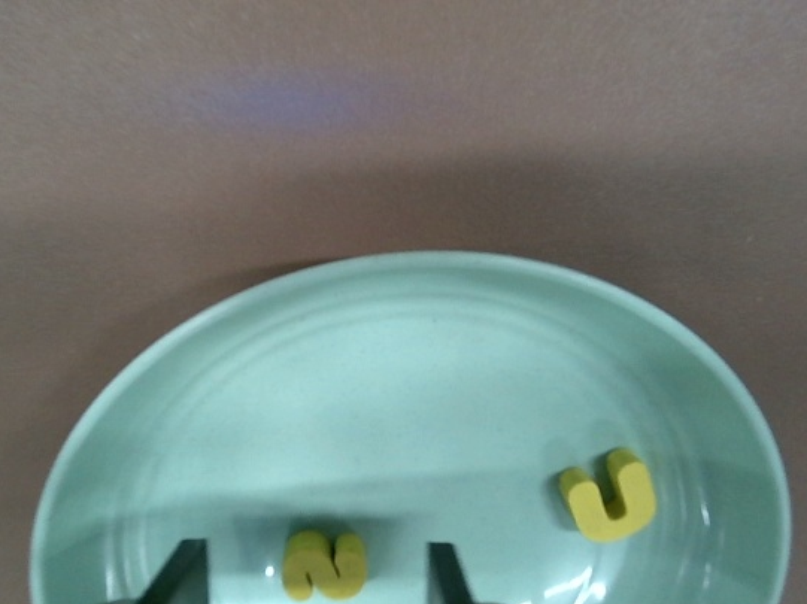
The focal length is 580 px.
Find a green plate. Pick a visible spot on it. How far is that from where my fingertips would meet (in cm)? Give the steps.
Where the fingertips would meet: pixel (320, 570), depth ≈ 16.4 cm
Green plate: pixel (400, 398), depth ≈ 15.4 cm
Forward = object depth - fingertip depth = 15.4 - 16.4 = -1.0 cm
Right of the fingertips ≈ 2.2 cm
Down from the fingertips ≈ -4.9 cm
Distance = √(forward² + right² + down²) = √((-1.0)² + 2.2² + (-4.9)²) = 5.5 cm
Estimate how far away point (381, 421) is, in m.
0.156
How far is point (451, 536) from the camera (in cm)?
17.1
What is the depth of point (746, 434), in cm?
14.2
